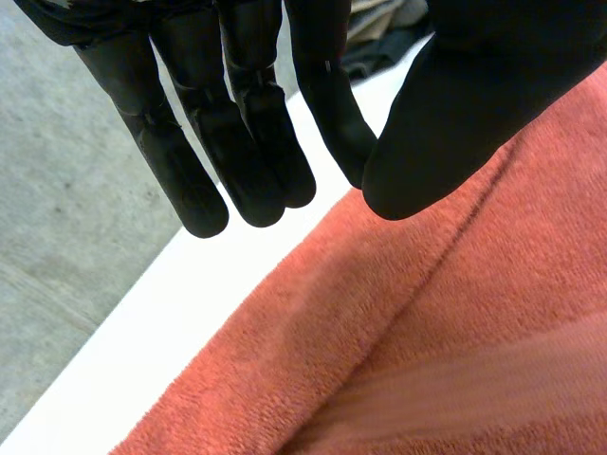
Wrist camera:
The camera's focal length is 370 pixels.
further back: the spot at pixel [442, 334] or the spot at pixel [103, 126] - the spot at pixel [103, 126]
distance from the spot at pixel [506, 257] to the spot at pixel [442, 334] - 2.0 inches
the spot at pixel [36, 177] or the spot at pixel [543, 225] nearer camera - the spot at pixel [543, 225]
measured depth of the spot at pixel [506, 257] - 6.9 inches
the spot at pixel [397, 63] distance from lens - 19.1 inches
